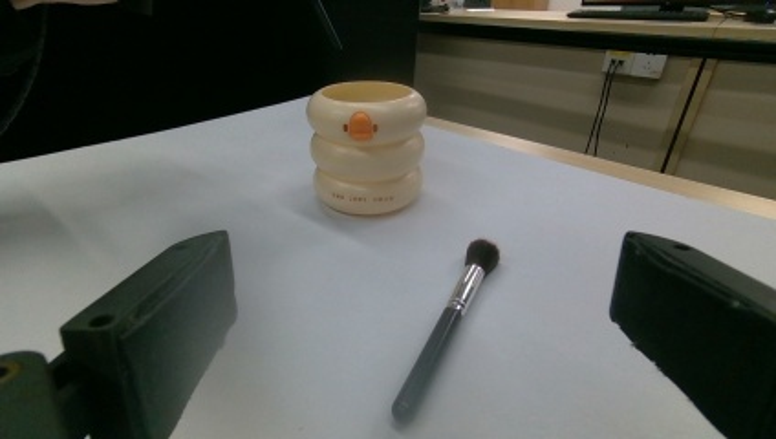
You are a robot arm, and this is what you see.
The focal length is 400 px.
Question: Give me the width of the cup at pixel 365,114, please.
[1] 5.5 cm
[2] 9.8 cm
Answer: [2] 9.8 cm

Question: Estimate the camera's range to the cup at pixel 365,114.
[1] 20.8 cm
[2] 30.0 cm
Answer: [2] 30.0 cm

